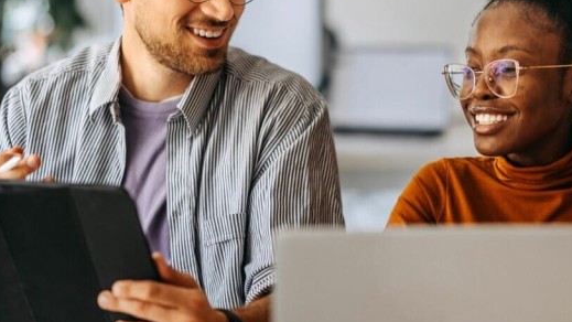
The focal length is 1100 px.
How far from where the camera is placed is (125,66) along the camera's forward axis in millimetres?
1851

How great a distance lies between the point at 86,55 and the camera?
1893mm

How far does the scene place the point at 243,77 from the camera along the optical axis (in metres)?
1.79

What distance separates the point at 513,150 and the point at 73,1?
11.4ft

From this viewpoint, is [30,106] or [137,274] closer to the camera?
[137,274]

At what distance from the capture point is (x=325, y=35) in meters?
4.07

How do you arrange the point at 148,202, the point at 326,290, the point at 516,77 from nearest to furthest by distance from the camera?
1. the point at 326,290
2. the point at 516,77
3. the point at 148,202

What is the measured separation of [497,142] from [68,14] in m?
3.44

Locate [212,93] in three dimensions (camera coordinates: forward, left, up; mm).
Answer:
(1773, 118, 109)

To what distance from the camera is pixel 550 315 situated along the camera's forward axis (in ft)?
3.09

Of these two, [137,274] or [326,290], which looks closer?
[326,290]

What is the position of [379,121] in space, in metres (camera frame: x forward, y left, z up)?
(3.94, -0.34, 0.14)

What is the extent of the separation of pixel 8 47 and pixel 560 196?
129 inches

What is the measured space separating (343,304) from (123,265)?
0.37m

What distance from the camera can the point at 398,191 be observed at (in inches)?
146

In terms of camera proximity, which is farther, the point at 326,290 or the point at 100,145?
the point at 100,145

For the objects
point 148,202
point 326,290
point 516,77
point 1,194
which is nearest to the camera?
point 326,290

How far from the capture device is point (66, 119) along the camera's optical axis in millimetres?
1808

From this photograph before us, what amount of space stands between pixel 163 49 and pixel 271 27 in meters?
2.01

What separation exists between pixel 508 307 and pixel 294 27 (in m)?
2.91

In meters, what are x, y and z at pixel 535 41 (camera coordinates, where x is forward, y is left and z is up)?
(1.52, -0.35, 0.17)

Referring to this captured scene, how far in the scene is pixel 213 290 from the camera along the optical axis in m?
1.76

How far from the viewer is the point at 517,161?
1.57 metres
